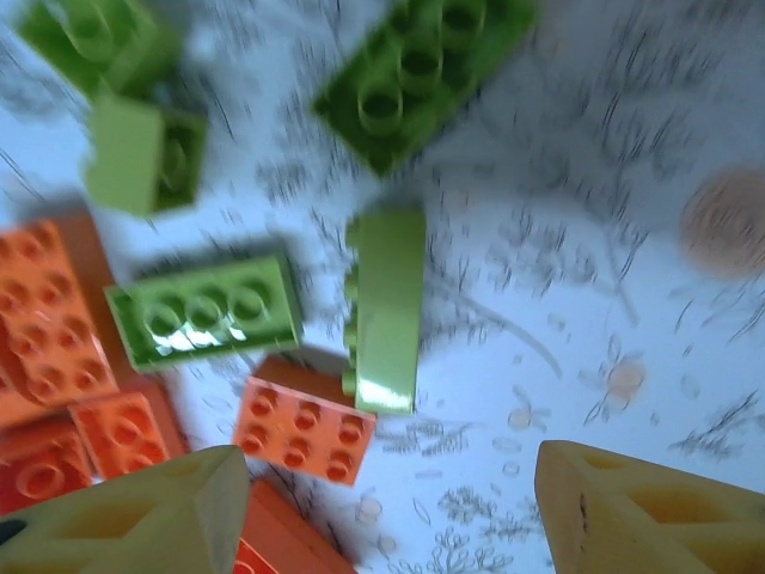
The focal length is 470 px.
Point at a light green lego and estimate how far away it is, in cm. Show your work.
Pixel: (384, 284)
Endpoints: (377, 411), (387, 210)
Span in the image = √((387 − 377)² + (411 − 210)²) = 201 px
Real span ≈ 6.3 cm
Distance from the camera = focal length × real span ÷ span in the image = 470 × 6.3 ÷ 201 = 14.7 cm
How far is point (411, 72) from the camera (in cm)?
13.2
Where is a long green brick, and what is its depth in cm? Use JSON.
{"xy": [112, 44], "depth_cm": 13.4}
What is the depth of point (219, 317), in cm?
16.4
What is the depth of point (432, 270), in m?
0.168
